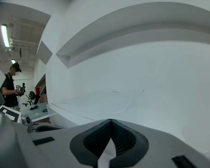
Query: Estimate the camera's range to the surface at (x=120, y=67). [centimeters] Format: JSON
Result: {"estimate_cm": 39.2}
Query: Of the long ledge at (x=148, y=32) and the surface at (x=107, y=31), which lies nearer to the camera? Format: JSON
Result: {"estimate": "long ledge at (x=148, y=32)"}
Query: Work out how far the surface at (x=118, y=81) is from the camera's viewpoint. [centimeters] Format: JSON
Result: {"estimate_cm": 40.5}
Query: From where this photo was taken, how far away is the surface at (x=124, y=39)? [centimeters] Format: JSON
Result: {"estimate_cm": 37.0}
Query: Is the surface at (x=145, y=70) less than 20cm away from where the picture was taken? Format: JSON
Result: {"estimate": false}
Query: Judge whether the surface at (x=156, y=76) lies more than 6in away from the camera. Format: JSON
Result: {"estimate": true}
